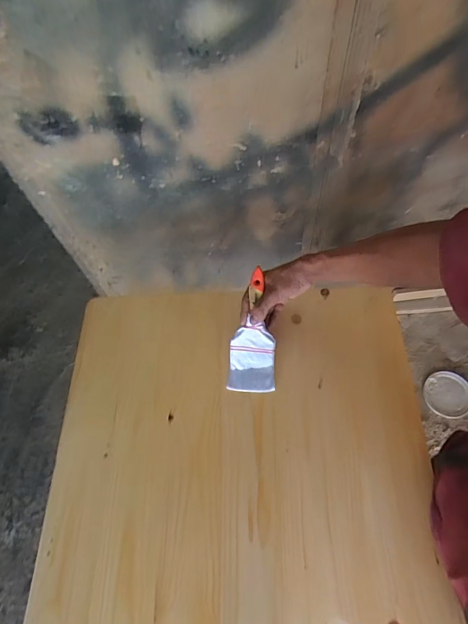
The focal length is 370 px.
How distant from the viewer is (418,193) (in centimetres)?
105.6

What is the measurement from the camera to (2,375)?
1.472 metres

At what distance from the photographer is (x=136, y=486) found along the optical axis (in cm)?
58.6

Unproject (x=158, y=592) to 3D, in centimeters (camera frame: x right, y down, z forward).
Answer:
(-10.6, 39.5, 50.0)

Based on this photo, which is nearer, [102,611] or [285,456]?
[102,611]

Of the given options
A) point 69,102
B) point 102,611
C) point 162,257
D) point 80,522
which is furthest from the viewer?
point 162,257

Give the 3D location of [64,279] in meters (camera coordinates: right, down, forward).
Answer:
(-0.706, -0.127, 1.606)

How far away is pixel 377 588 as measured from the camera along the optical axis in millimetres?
502

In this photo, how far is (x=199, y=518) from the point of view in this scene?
0.573m

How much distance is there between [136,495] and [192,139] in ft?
2.184

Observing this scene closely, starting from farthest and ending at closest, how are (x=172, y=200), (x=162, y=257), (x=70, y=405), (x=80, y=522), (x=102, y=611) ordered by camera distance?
(x=162, y=257)
(x=172, y=200)
(x=70, y=405)
(x=80, y=522)
(x=102, y=611)

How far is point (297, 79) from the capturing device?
71.0 centimetres

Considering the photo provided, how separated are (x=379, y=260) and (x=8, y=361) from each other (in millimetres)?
1506

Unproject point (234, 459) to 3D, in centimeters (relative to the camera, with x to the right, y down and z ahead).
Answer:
(0.2, 25.8, 62.8)

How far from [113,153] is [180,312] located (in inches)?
14.42

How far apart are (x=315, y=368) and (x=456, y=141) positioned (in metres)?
0.745

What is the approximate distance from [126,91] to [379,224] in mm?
786

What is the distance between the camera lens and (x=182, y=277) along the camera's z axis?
1.181 meters

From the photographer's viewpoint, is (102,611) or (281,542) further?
(281,542)

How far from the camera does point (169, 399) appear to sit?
2.118 feet

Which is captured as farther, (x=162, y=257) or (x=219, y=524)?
(x=162, y=257)

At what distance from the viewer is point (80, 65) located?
0.641m

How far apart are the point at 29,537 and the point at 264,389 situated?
1.073 metres
